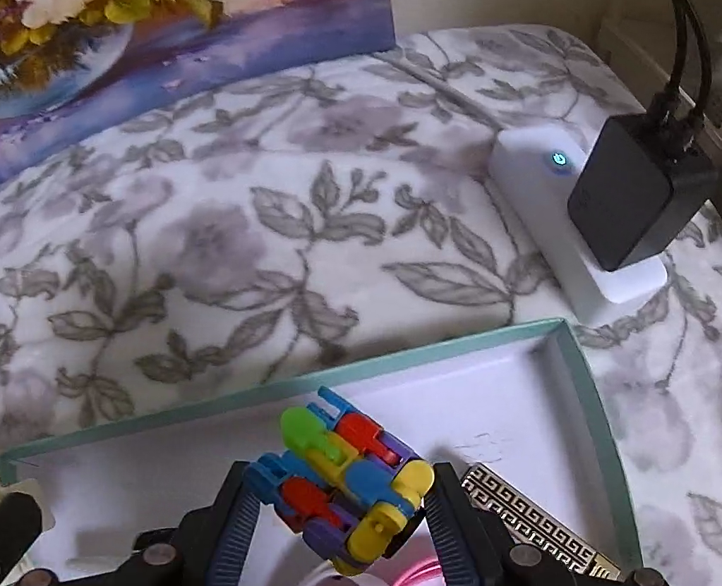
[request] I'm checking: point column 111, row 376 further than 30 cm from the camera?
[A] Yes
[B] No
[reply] B
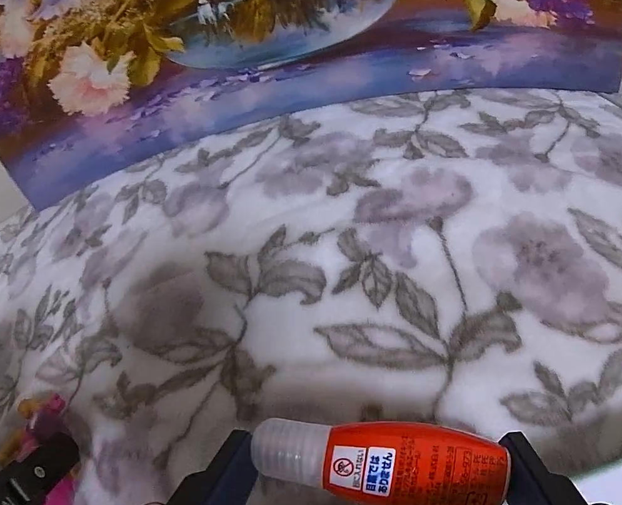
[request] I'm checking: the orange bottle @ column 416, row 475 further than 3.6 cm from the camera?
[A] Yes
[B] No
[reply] A
